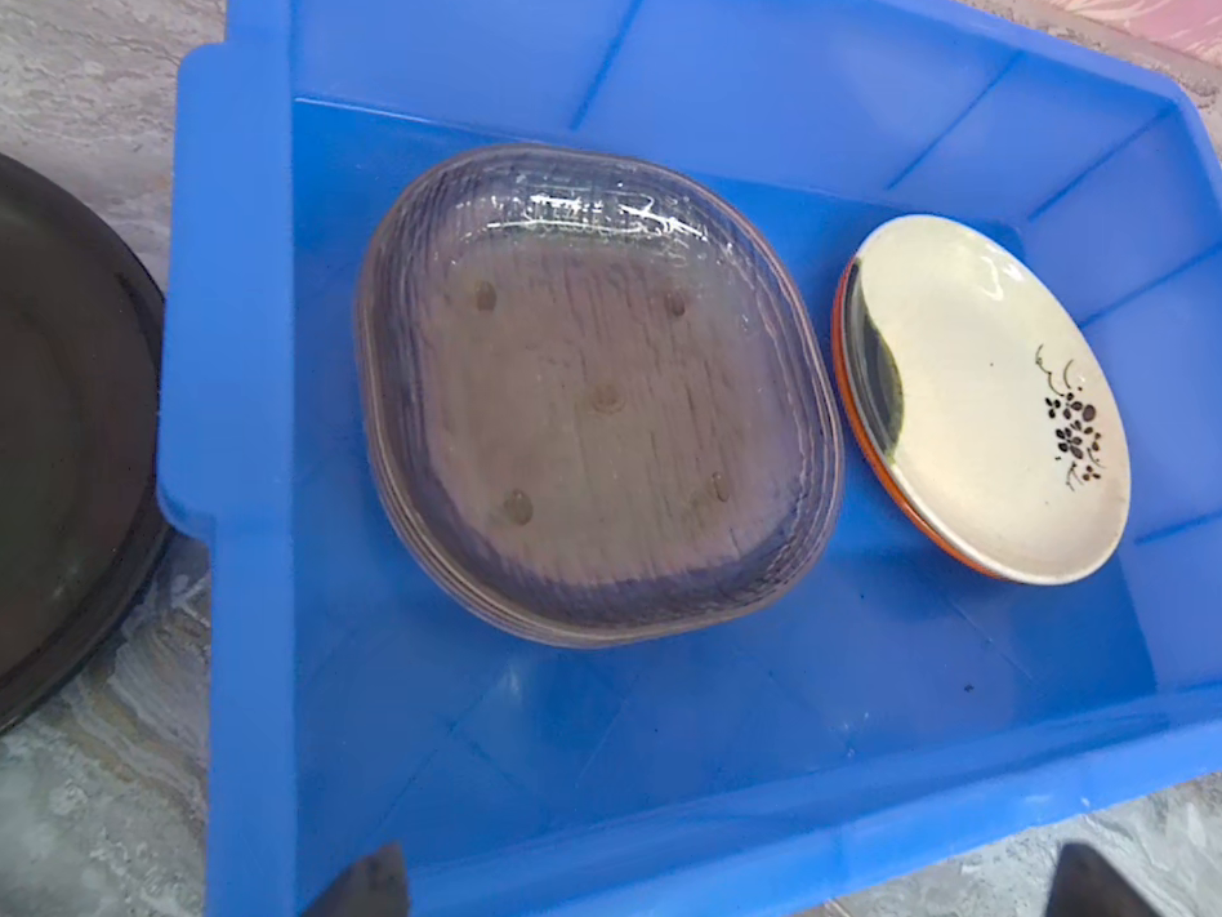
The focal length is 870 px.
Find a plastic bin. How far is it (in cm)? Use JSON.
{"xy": [621, 801], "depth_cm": 24.6}
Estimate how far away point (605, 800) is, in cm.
24.4
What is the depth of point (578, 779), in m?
0.243
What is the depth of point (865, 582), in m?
0.315
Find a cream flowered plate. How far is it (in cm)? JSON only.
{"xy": [973, 387], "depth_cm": 36.6}
